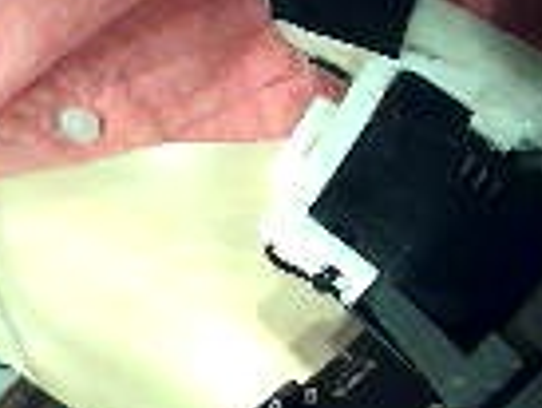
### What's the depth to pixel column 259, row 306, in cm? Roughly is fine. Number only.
10

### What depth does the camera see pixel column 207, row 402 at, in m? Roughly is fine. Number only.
0.13

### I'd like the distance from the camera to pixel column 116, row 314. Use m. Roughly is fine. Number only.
0.12

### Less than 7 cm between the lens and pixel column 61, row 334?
No

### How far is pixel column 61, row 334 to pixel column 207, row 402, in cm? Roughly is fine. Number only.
11

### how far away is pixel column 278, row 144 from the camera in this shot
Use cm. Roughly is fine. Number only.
8

